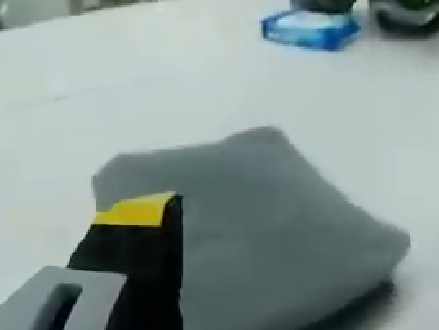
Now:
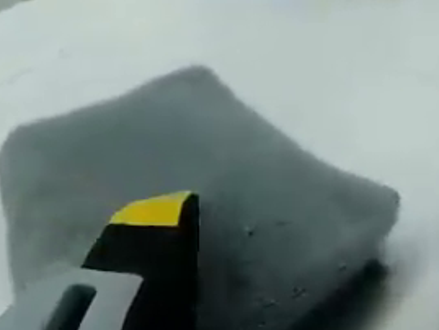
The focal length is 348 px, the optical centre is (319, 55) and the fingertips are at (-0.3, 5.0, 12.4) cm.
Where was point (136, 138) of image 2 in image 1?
[226, 179]
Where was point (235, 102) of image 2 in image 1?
[301, 159]
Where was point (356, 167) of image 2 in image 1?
[385, 215]
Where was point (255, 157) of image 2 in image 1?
[307, 201]
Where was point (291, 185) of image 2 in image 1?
[328, 221]
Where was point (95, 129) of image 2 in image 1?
[191, 169]
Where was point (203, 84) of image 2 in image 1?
[276, 143]
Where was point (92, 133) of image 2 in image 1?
[188, 171]
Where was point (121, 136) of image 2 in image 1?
[214, 176]
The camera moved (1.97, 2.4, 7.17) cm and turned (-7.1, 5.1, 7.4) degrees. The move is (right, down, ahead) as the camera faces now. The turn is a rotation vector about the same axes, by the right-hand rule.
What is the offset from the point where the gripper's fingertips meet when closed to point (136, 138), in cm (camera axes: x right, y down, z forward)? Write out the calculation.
In image 1: (226, 179)
Lens distortion: too large to triangulate
Estimated depth ~ 16.5 cm
Right of the camera ~ -9.9 cm
Down from the camera ~ 4.5 cm
From the fingertips = (right, down, depth) - fingertips = (-9.9, 4.5, 16.5) - (-0.3, 5.0, 12.4) = (-9.6, -0.5, 4.1) cm
Between the fingers? no
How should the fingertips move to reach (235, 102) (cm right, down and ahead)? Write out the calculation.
In image 1: (301, 159)
Lens distortion: small
With the camera's turn undone = (301, 159) rotated by (7.1, -5.1, -7.4) degrees = (281, 117)
Parallax in x = 281 - 235 = 46 px
Pixels from centre = 281 - 319 = -38 px
Depth = (focal length * move right - pixels from centre * move ahead) / parallax = (348 * 1.97 - (-38) * 7.17) / 46 = (685.56 - (-272.46)) / 46 = 958.02 / 46 = 20.8 cm
Right of the camera = (x - centre x) * depth / focal length = (235 - 319) * 20.8 / 348 = -5.0 cm
Down from the camera = (y - centre y) * depth / focal length = (102 - 55) * 20.8 / 348 = 2.8 cm
From the fingertips = (right, down, depth) - fingertips = (-5.0, 2.8, 20.8) - (-0.3, 5.0, 12.4) = (-4.7, -2.2, 8.4) cm
Between the fingers? no
